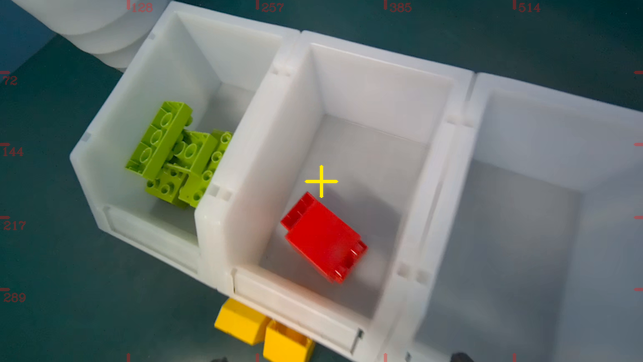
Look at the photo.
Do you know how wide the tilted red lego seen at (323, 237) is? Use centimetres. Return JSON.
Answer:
{"value_cm": 3.7}
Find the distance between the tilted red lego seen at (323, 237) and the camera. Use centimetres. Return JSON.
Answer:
{"value_cm": 20.4}
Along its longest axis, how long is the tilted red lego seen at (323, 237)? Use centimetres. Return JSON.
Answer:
{"value_cm": 6.2}
